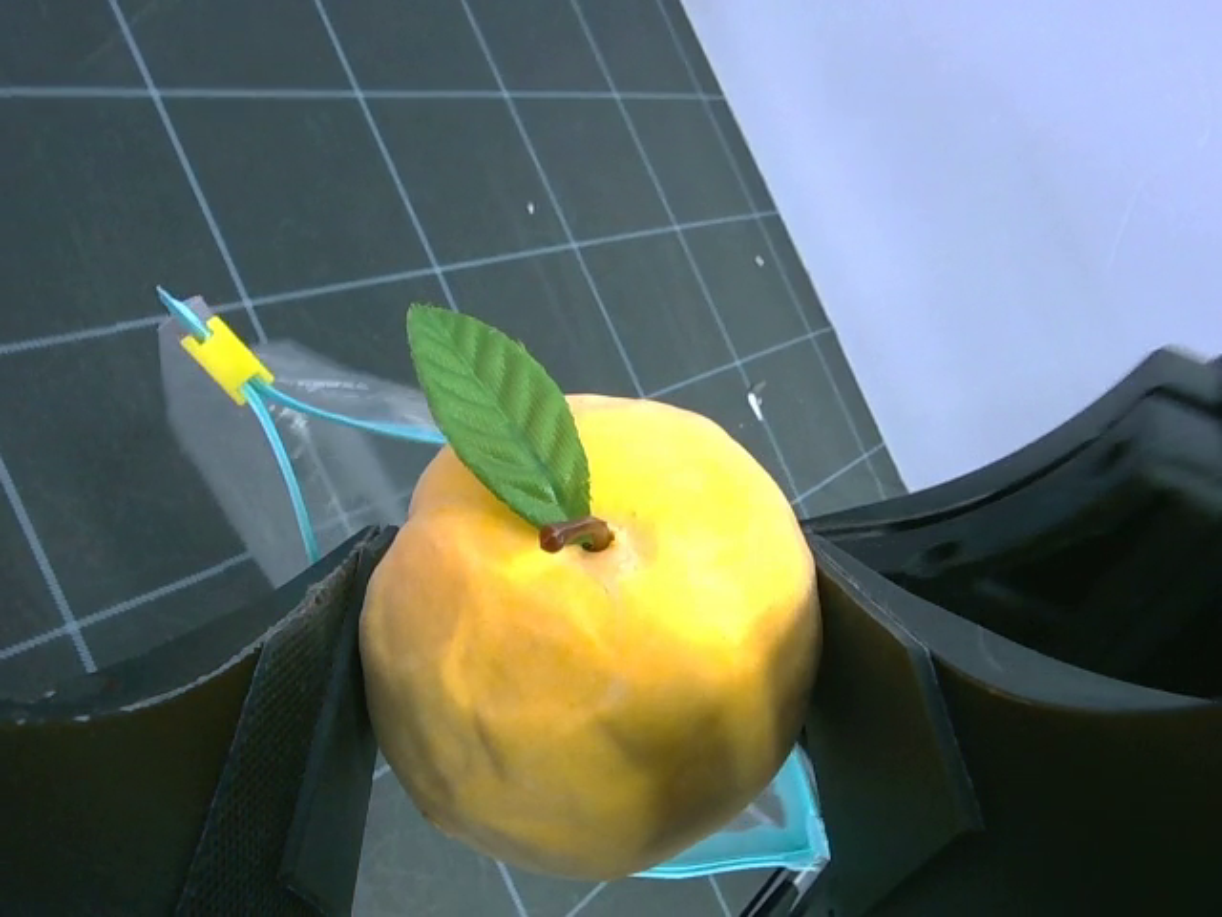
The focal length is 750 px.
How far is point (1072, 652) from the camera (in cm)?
11.0
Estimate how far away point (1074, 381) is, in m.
0.565
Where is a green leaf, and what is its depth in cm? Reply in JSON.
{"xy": [503, 415], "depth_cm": 10.5}
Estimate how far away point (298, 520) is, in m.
0.322
